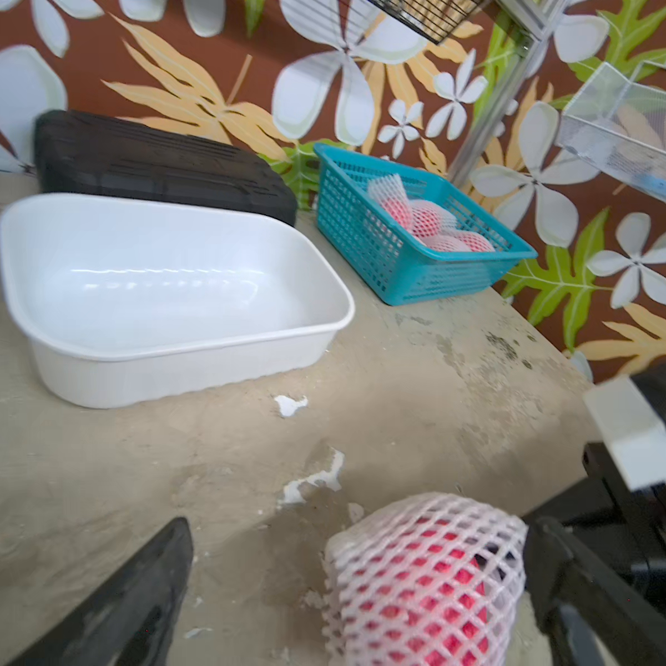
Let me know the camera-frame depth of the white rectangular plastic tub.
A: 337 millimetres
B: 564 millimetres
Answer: A: 337 millimetres
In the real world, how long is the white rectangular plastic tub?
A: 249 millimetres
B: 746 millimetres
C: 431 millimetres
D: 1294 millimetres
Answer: A: 249 millimetres
